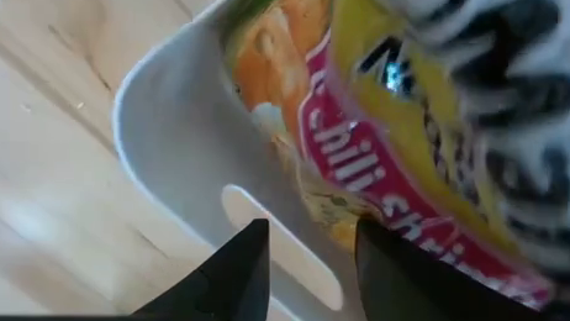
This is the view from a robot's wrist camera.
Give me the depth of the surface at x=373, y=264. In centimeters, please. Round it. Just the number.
9
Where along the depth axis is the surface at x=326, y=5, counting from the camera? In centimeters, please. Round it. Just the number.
9
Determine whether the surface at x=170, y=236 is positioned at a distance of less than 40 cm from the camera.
yep
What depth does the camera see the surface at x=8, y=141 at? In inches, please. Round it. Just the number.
8
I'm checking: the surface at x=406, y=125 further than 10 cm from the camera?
nope
